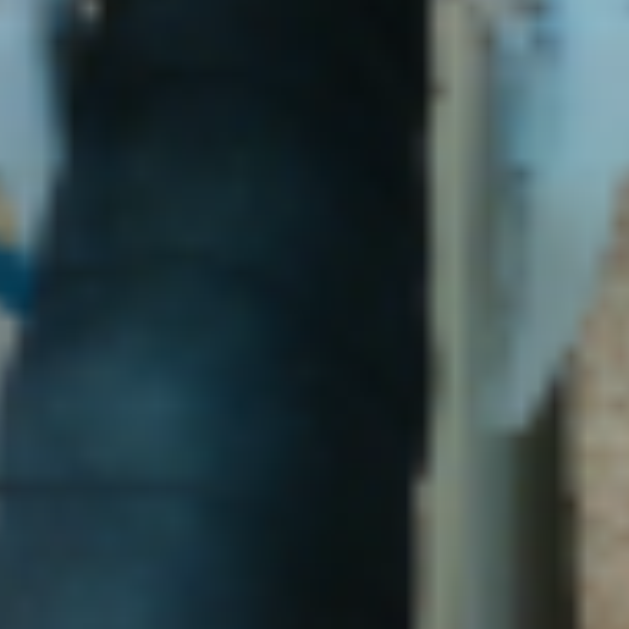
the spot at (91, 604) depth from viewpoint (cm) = 13
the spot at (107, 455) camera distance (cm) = 13
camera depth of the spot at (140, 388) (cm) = 13
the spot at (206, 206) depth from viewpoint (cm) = 14
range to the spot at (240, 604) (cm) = 13
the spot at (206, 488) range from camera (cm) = 13
